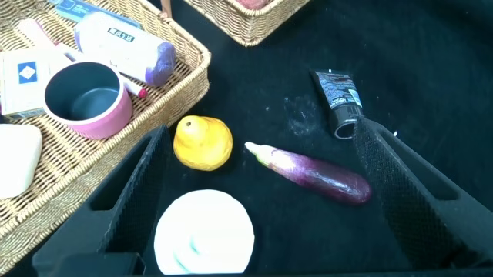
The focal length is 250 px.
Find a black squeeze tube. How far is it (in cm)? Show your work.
Location: (336, 88)
Edges: (326, 106), (358, 94)
Span in pixels = √((358 − 326)² + (106 − 94)²) = 34 px
Actual span ≈ 5.3 cm
Distance = focal length × actual span ÷ span in pixels = 250 × 5.3 ÷ 34 = 39.0 cm
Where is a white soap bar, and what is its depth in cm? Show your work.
Location: (21, 138)
Edges: (21, 125), (21, 193)
Span in pixels = 193 − 125 = 68 px
Actual span ≈ 8.0 cm
Distance = focal length × actual span ÷ span in pixels = 250 × 8.0 ÷ 68 = 29.4 cm
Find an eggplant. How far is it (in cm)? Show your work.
Location: (320, 176)
Edges: (246, 147), (371, 196)
Span in pixels = √((371 − 246)² + (196 − 147)²) = 134 px
Actual span ≈ 17.0 cm
Distance = focal length × actual span ÷ span in pixels = 250 × 17.0 ÷ 134 = 31.7 cm
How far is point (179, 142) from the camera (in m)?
0.285
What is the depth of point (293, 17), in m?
0.464
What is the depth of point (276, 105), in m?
0.384
